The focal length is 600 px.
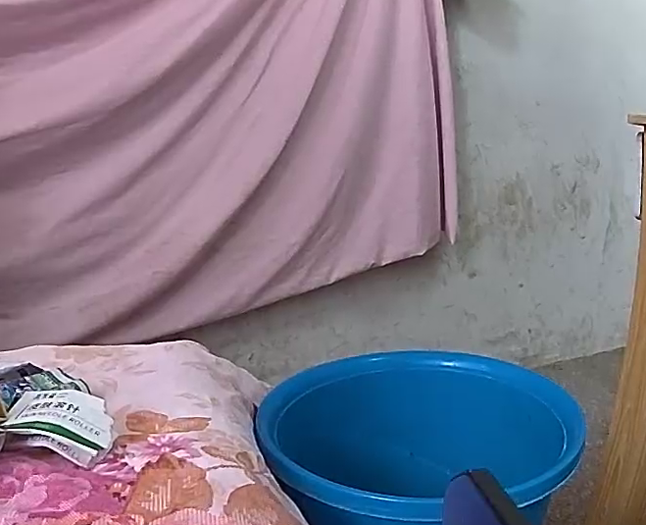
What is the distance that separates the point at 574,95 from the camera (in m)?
1.49

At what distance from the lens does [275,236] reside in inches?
48.06

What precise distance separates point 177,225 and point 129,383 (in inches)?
30.21

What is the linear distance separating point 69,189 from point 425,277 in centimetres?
82.8

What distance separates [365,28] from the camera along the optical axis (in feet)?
3.94

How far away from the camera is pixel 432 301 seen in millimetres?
1450

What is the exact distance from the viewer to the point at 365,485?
516mm

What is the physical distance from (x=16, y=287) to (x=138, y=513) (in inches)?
38.24

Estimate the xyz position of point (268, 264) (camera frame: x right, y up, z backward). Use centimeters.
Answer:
(-11.1, -0.4, -122.3)

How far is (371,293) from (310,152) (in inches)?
14.51

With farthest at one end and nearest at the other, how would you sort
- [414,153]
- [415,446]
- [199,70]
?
[414,153], [199,70], [415,446]

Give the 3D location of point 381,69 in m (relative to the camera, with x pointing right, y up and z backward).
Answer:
(0.137, 0.405, -1.234)

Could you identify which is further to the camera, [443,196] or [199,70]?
[443,196]

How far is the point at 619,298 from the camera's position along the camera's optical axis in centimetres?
165.3

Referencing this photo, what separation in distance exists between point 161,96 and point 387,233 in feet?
1.80

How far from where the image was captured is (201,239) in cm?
116.3

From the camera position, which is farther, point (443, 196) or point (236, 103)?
point (443, 196)

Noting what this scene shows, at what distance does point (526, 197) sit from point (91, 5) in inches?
43.60

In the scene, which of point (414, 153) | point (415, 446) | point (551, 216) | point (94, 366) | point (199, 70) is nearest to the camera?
point (94, 366)

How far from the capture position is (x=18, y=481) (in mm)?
271

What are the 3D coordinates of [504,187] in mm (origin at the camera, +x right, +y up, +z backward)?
(459, 187, -1460)

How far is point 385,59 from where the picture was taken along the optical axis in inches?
48.53

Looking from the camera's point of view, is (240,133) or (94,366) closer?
(94,366)
